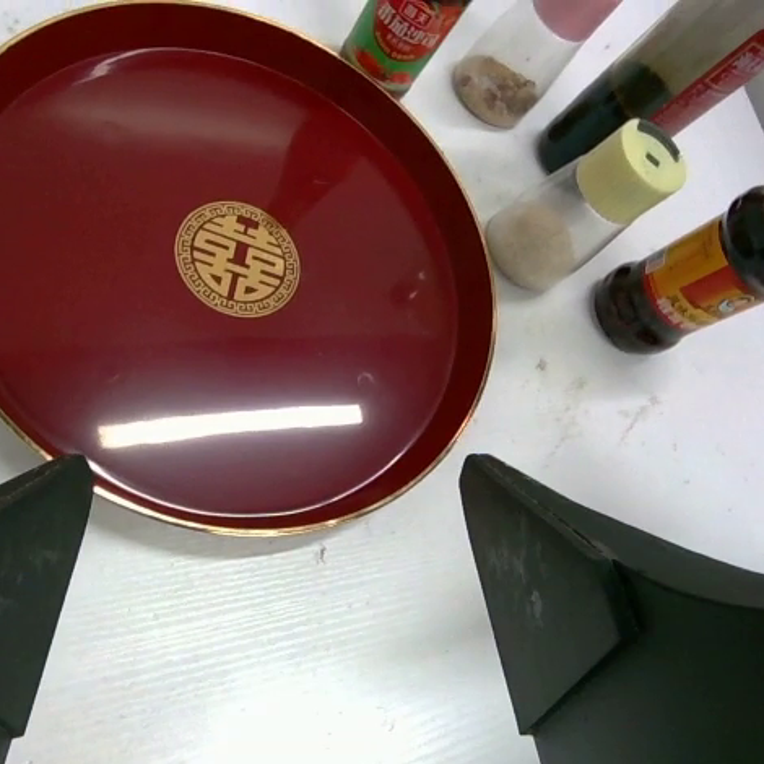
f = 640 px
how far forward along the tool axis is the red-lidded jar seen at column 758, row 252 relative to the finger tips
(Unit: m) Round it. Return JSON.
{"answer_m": 0.20}
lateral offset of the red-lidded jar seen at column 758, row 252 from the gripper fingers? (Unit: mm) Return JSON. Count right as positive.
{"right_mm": 259}
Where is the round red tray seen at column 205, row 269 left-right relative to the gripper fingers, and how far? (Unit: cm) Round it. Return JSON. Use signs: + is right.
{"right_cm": -4}
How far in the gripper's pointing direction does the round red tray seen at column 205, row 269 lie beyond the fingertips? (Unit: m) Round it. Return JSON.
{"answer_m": 0.19}
